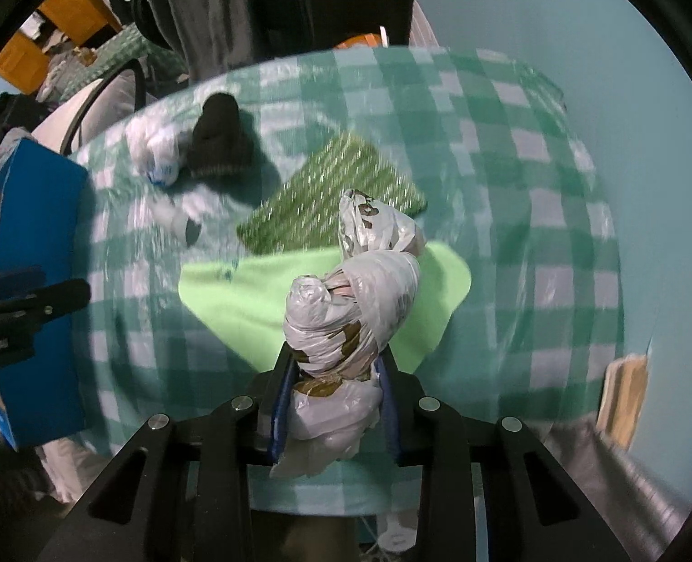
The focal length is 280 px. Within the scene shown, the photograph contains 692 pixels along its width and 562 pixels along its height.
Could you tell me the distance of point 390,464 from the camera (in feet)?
0.526

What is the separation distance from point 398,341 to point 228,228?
0.455ft

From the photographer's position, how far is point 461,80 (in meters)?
0.184

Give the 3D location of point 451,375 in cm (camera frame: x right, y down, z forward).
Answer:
(6.8, 6.0, 16.4)

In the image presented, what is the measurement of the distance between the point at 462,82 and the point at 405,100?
62mm

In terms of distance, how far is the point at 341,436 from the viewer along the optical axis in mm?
89

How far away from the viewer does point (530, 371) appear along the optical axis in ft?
0.521

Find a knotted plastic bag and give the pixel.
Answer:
[347,315]

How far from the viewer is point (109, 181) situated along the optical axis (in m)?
0.202

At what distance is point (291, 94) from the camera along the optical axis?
0.194m

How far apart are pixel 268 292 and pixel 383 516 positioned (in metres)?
0.188

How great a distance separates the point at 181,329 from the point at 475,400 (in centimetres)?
21.4

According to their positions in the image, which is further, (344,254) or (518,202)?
(518,202)

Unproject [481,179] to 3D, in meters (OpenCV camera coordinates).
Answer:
(0.097, -0.072, 0.175)

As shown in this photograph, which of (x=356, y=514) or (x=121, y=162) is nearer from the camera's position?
(x=356, y=514)

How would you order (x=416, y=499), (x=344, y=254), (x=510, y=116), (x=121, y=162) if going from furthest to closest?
(x=121, y=162) > (x=510, y=116) > (x=416, y=499) > (x=344, y=254)

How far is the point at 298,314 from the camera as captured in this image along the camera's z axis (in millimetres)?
92

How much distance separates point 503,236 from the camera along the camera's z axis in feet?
0.555
